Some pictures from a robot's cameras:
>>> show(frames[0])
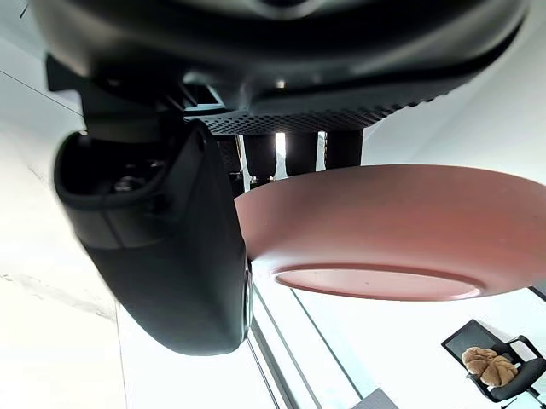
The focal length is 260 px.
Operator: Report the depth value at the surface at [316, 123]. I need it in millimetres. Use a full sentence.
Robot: From where the picture was taken, the surface at [316, 123] is about 91 mm away.
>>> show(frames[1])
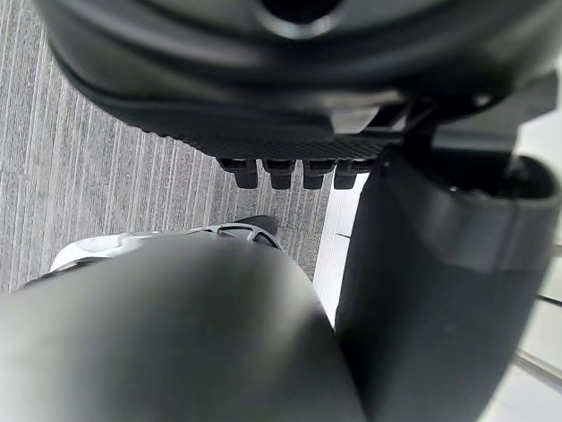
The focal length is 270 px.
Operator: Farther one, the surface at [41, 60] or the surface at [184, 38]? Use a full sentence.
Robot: Of the two, the surface at [41, 60] and the surface at [184, 38], the farther is the surface at [41, 60].
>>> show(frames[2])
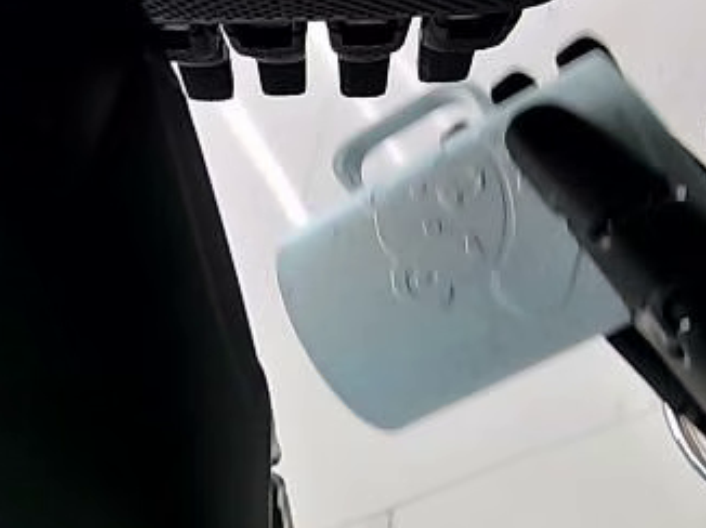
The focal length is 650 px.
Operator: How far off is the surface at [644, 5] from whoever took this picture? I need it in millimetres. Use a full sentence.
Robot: Along the camera's viewing axis, the surface at [644, 5] is 626 mm out.
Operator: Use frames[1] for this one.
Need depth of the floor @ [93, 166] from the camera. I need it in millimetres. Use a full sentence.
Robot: The distance between the lens and the floor @ [93, 166] is 558 mm.
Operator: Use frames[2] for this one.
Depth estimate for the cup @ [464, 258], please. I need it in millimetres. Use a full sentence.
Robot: Along the camera's viewing axis, the cup @ [464, 258] is 177 mm out.
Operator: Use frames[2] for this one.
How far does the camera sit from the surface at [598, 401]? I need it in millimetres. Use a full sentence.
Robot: The distance between the lens and the surface at [598, 401] is 711 mm.
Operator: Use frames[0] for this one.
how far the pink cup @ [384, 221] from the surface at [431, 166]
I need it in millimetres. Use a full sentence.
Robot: A straight line from the pink cup @ [384, 221] to the surface at [431, 166] would be 21 mm long.
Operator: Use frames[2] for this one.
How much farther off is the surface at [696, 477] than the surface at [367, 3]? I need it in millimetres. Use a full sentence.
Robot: Relative to the surface at [367, 3], the surface at [696, 477] is further back by 603 mm.
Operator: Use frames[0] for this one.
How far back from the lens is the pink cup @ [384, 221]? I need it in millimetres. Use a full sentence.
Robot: The range from the camera to the pink cup @ [384, 221] is 80 mm.
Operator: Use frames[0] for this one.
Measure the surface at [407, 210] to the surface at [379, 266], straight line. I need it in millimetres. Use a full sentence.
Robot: The actual distance between the surface at [407, 210] and the surface at [379, 266] is close to 22 mm.
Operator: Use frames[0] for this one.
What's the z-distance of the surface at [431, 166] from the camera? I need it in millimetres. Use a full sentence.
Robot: The surface at [431, 166] sits 77 mm from the camera.
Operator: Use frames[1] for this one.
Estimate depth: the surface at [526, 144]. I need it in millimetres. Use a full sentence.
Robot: The surface at [526, 144] sits 170 mm from the camera.
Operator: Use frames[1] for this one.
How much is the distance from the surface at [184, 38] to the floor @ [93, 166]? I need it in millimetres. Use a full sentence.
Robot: The distance separating the surface at [184, 38] and the floor @ [93, 166] is roughly 631 mm.
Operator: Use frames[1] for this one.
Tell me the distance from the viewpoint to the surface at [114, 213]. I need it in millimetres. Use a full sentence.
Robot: In camera coordinates, the surface at [114, 213] has a depth of 569 mm.
